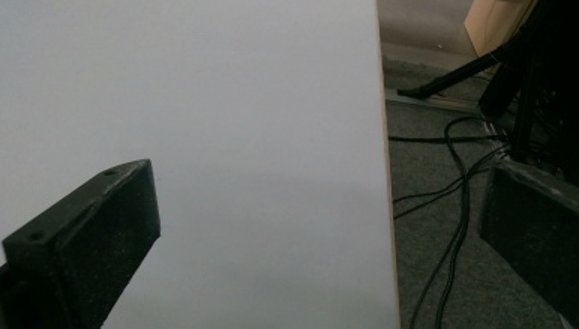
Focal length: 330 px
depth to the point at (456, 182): 1.124 m.
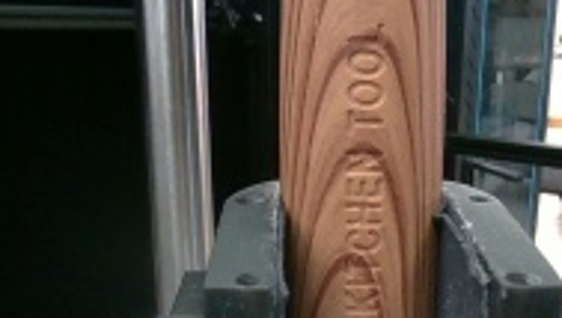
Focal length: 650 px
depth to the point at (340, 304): 0.095 m.
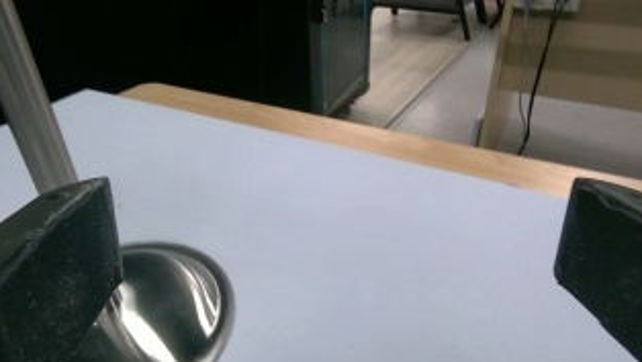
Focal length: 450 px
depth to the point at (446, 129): 1.943 m.
